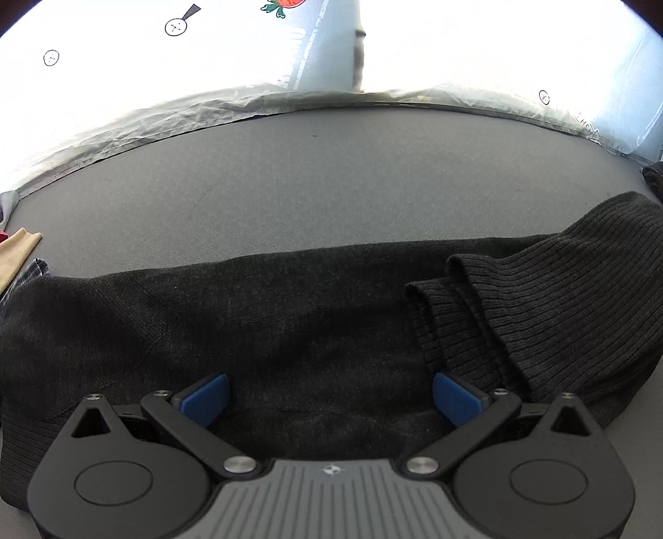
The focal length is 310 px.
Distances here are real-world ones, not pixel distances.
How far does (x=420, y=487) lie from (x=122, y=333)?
0.504 feet

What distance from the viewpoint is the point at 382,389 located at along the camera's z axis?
0.452 ft

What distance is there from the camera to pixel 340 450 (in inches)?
4.81

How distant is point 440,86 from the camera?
1.125 ft

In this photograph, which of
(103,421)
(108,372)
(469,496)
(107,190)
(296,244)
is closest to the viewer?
(469,496)

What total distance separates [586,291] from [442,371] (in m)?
0.129

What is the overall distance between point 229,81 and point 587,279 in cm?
43.0

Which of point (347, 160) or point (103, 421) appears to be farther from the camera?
point (347, 160)

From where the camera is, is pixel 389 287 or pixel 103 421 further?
pixel 389 287

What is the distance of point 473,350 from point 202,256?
0.183 metres

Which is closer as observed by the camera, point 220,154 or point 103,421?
point 103,421

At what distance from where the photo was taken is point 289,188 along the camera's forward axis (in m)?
0.247

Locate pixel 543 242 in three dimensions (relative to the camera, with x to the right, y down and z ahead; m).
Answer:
(0.153, -0.043, 0.182)

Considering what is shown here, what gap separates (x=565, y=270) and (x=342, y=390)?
171 mm

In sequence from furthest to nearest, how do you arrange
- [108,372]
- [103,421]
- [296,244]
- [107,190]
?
[107,190] → [296,244] → [108,372] → [103,421]

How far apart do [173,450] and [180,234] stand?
7.82 inches

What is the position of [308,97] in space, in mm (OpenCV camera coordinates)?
(-27, -259, 329)

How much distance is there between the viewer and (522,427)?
80 millimetres

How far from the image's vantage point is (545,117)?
0.373m

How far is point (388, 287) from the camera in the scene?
0.172 metres

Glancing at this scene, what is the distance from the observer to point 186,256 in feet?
0.677

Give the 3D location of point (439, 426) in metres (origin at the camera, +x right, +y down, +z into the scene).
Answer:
(0.048, 0.055, 0.124)

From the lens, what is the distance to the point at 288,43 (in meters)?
0.272
